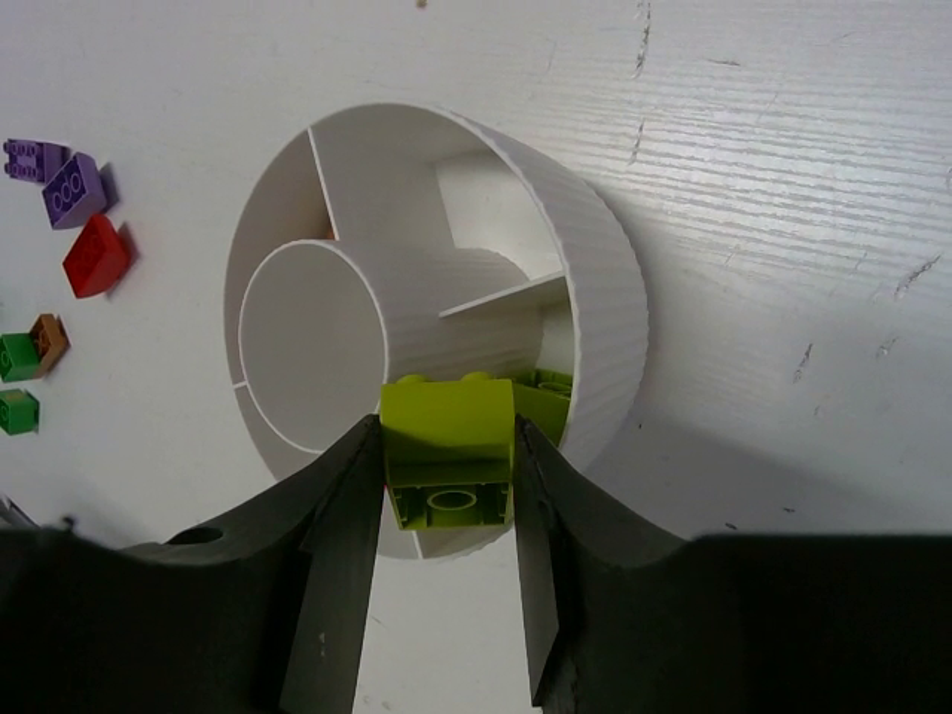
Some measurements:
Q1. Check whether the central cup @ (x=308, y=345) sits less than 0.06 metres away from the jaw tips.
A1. No.

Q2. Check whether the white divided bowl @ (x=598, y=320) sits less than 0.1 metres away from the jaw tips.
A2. Yes.

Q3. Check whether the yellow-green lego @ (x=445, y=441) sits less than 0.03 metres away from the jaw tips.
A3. Yes.

